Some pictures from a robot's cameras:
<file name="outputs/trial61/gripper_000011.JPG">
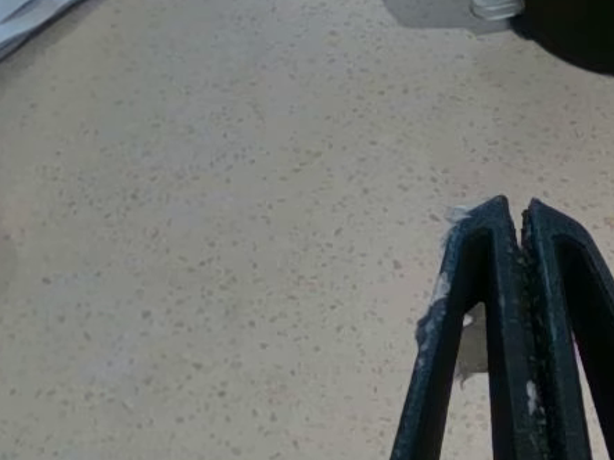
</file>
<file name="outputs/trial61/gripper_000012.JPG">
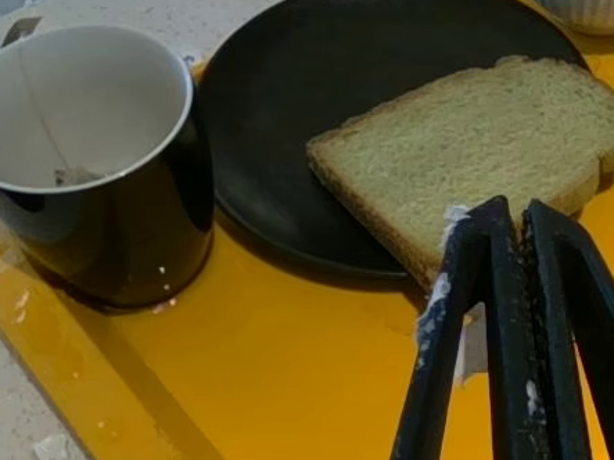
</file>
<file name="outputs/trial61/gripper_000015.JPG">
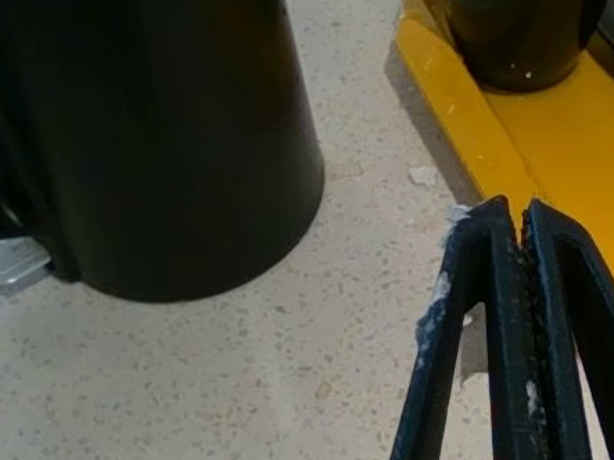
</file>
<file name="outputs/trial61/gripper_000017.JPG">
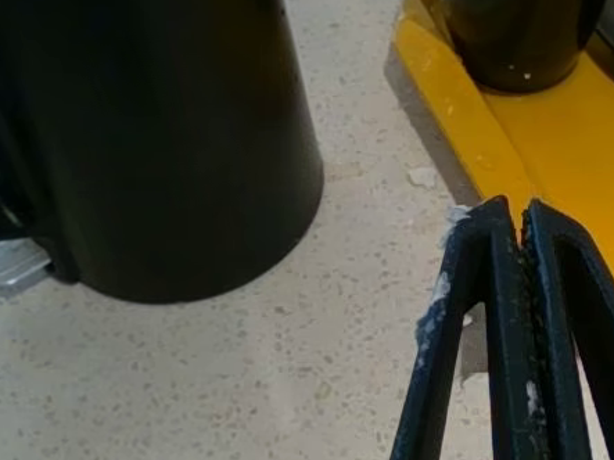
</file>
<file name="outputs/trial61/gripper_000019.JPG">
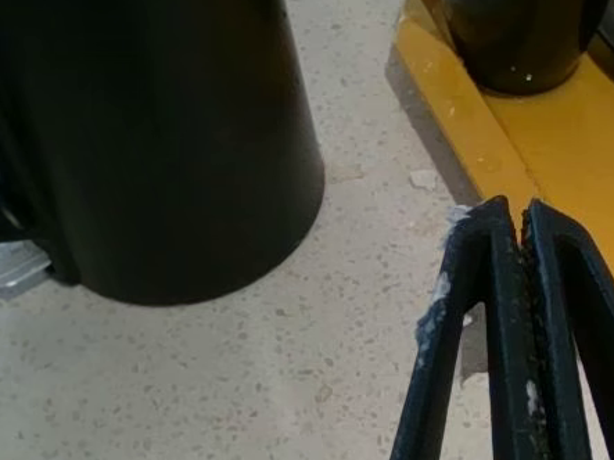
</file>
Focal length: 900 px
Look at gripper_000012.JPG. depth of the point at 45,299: 0.386 m
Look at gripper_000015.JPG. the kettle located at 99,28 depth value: 0.299 m
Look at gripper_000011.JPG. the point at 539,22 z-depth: 0.481 m
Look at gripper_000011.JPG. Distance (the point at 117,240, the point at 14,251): 0.047 m
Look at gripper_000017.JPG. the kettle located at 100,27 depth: 0.298 m
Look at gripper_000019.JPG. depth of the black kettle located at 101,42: 0.301 m
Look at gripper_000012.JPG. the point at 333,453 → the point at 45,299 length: 0.134 m
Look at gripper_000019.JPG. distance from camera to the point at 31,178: 0.359 m
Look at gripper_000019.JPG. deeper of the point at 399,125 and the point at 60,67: the point at 399,125
